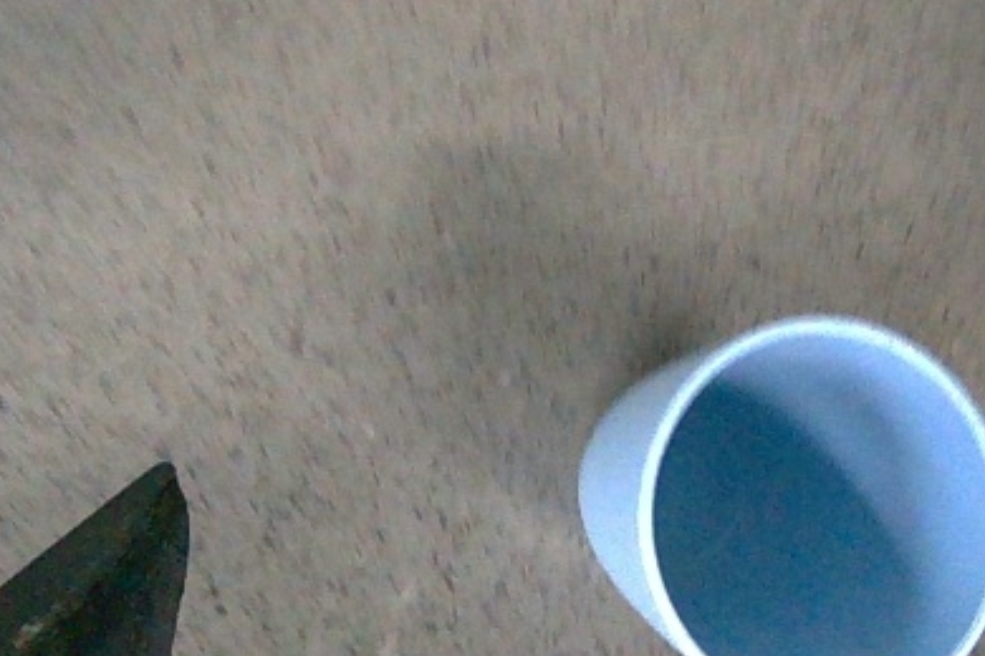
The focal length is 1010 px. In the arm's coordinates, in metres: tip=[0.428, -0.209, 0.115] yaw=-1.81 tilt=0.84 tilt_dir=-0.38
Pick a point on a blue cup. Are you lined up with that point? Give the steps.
Blue cup: at (875, 548)
Going straight down, the gripper lands at: (421, 554)
Gap right in the picture ≈ 0.090 m
Gap up in the picture ≈ 0.001 m
Picture right, in the arm's axes = (cos(yaw), sin(yaw)) = (cos(-1.81), sin(-1.81)) = (-0.237, -0.972)
Picture up, in the arm's axes = (-sin(yaw), cos(yaw)) = (0.972, -0.237)
Move = gap right * picture right + gap up * picture up = 0.090 * (-0.237, -0.972) + 0.001 * (0.972, -0.237) = (-0.020, -0.088) m
Goal = tip + move = (0.428, -0.209) + (-0.020, -0.088) = (0.408, -0.297) m
Length of the move = sqrt((-0.020)^2 + (-0.088)^2) = 0.090 m
Lined up (within 0.02 m)? 0.090 >= 0.02, so no
